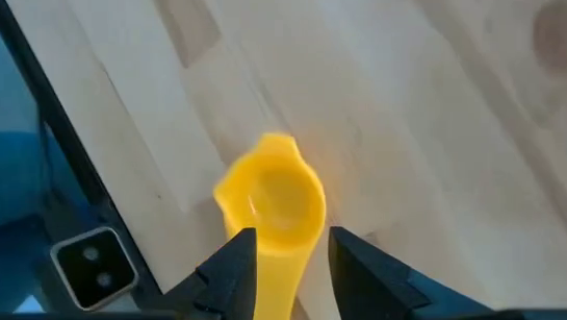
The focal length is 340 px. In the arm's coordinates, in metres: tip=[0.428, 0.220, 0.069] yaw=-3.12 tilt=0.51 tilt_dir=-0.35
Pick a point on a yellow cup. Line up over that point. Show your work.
Yellow cup: at (268, 192)
Spot straight below the gripper: (351, 196)
Error right in the picture ≈ -0.038 m
Error up in the picture ≈ 0.003 m
Picture right, in the arm's axes = (cos(yaw), sin(yaw)) = (cos(-3.12), sin(-3.12)) = (-1.000, -0.022)
Picture up, in the arm's axes = (-sin(yaw), cos(yaw)) = (0.022, -1.000)
Move = error right * picture right + error up * picture up = -0.038 * (-1.000, -0.022) + 0.003 * (0.022, -1.000) = (0.038, -0.002) m
New position = tip + move = (0.428, 0.220) + (0.038, -0.002) = (0.466, 0.218) m
Length of the move = sqrt(0.038^2 + (-0.002)^2) = 0.038 m
Lined up before moving (within 0.02 m)? 0.038 >= 0.02, so no
